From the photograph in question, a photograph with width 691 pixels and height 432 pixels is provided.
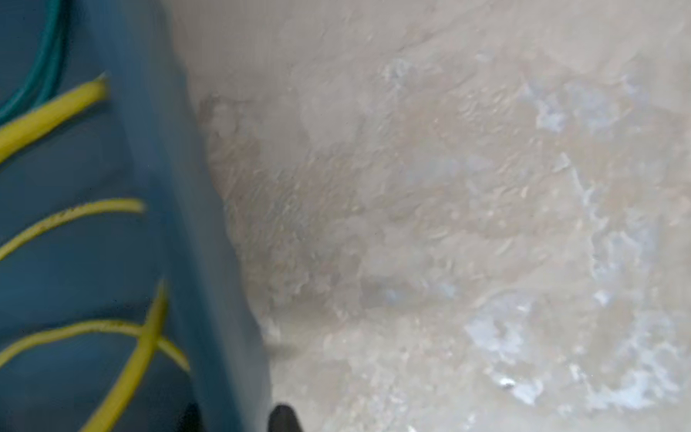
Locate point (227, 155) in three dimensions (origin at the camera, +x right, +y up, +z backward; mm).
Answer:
(-33, 16, -138)

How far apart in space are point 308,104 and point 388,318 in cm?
5.6

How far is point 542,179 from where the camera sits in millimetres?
138

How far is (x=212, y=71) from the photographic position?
0.446 feet

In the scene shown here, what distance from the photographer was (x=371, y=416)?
0.145 m

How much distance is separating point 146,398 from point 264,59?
9.2 cm

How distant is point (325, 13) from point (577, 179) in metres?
0.073

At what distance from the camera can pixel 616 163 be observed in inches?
5.42

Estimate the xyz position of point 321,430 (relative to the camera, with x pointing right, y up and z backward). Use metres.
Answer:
(-0.008, -0.052, -0.145)

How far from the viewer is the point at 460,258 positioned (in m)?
0.140

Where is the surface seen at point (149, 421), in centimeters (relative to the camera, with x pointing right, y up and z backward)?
(-5.4, -5.1, -14.0)

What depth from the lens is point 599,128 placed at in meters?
0.137

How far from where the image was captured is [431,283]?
5.56 inches

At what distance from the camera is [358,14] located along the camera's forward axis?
0.134m

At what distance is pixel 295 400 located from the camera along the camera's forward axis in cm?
14.4

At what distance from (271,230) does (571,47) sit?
0.085m

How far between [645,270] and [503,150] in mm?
40

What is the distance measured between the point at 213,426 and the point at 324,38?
0.094 metres
